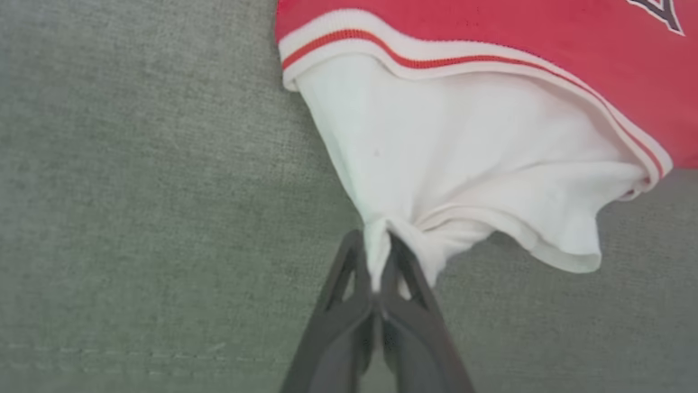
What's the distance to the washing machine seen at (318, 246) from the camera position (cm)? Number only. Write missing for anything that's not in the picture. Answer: missing
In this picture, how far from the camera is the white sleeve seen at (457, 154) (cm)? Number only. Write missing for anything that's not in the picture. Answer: 13.9
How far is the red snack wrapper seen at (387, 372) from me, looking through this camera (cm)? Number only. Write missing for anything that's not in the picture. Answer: missing
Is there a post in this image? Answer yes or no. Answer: No
